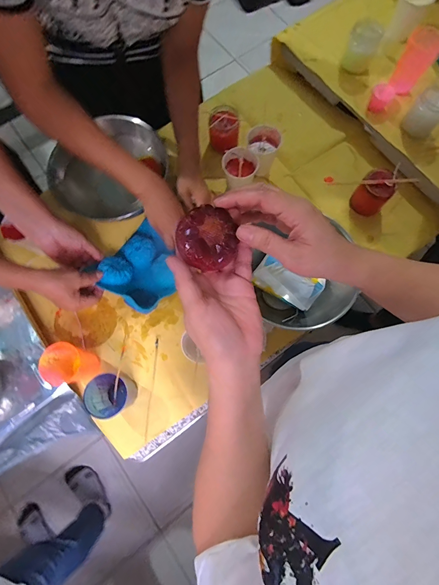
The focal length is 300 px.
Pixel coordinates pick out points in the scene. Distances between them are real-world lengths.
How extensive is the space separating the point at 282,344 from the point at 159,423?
10.96 inches

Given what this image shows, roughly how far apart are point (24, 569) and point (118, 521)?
50.0 centimetres

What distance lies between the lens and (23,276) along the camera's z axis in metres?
0.479

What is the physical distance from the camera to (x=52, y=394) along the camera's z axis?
54.7 centimetres

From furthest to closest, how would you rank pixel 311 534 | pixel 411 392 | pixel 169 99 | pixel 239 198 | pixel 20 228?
pixel 169 99 → pixel 20 228 → pixel 239 198 → pixel 411 392 → pixel 311 534

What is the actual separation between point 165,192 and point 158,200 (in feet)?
0.063

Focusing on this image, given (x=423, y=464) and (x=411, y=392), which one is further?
(x=411, y=392)

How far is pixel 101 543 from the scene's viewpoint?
1.027 m

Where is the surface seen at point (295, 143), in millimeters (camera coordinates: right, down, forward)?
(193, -378, 772)

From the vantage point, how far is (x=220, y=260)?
0.299 metres

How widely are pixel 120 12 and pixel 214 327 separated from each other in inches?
21.13

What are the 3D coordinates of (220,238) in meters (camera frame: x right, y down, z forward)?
(0.001, -0.053, 0.298)

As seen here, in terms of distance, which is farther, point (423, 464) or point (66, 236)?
point (66, 236)

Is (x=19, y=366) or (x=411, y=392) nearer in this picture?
(x=411, y=392)

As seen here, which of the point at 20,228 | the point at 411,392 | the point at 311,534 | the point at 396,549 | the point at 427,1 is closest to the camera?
the point at 396,549

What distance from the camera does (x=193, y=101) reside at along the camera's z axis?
60.7 cm

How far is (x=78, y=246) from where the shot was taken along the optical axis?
1.870ft

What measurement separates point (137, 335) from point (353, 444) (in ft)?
1.588

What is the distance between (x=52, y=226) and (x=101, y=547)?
109.1 centimetres

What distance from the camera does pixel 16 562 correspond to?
2.088ft

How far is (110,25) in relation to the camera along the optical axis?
1.586 feet

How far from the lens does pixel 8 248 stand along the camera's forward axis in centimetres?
64.9

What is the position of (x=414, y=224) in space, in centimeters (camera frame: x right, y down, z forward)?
(43.4, -15.2, 67.8)
